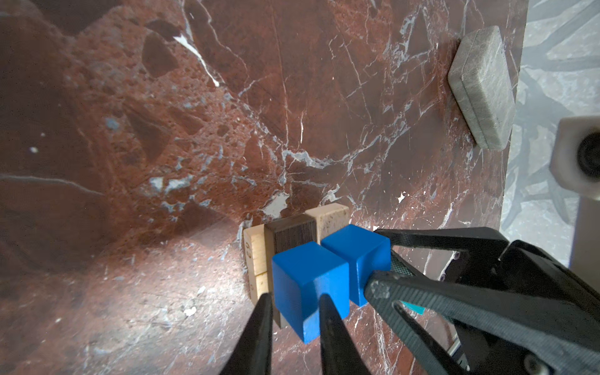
<question>How distant is the spot at pixel <190, 290> from the spot at pixel <61, 300>, in cm? A rough figure will do. Number only.</question>
<answer>5</answer>
<question>Say the depth of the spot at pixel <190, 290>. Answer in cm. A rough figure will do. Number only.</question>
<answer>12</answer>
<question>For this photo, is the spot at pixel <490, 102> or the spot at pixel <61, 300> closer to the camera?</question>
<answer>spot at pixel <61, 300></answer>
<question>From the camera, how far is the spot at pixel <462, 113>, in cm? A rough figure will do. Number only.</question>
<answer>29</answer>
